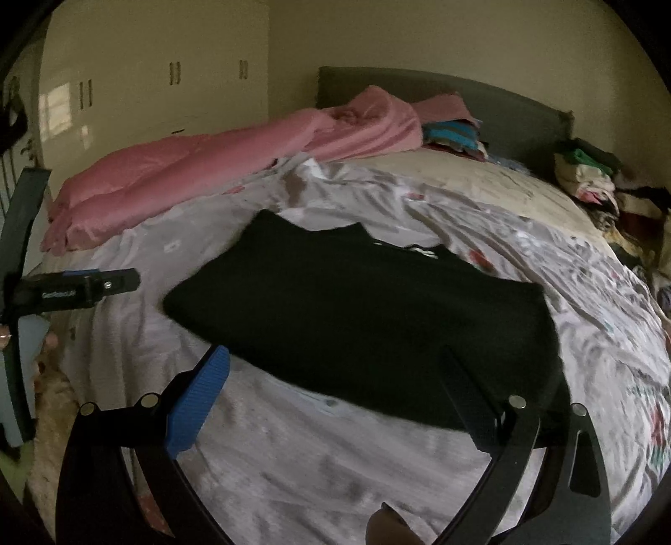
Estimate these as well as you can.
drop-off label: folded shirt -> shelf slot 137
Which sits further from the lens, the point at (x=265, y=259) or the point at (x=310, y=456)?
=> The point at (x=265, y=259)
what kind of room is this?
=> It's a bedroom with a bed and cream wardrobes.
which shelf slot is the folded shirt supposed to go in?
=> slot 137
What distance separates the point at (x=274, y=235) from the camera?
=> 354 millimeters
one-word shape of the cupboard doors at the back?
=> rectangular
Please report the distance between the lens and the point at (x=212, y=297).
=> 255 millimeters
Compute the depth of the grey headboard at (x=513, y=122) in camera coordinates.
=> 1283 millimeters
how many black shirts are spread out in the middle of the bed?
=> just one
